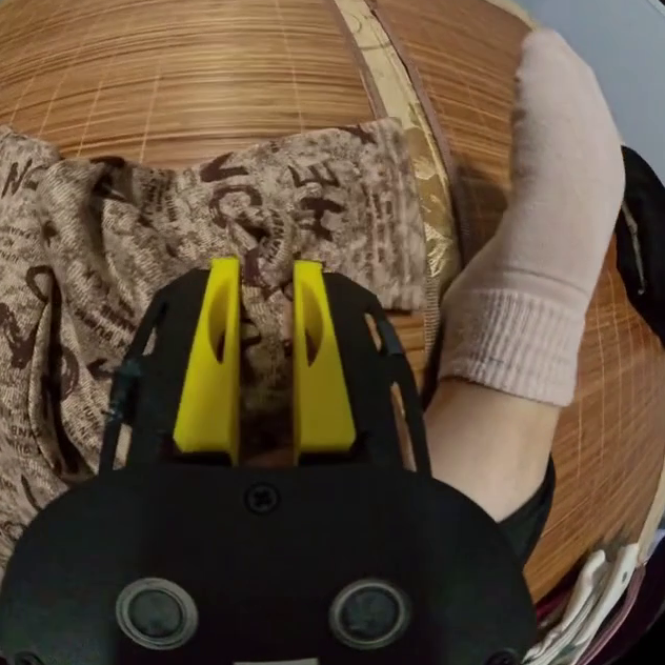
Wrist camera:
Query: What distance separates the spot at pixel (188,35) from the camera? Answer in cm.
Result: Approximately 21.1 centimeters
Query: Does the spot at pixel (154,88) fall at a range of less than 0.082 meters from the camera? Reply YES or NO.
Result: NO
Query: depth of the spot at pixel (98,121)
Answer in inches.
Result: Approximately 6.9 inches
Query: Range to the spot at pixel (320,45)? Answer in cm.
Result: Approximately 26.1 centimeters
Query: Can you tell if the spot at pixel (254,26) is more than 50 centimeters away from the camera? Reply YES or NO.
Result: NO
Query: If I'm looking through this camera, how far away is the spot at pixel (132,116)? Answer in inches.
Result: Approximately 7.4 inches
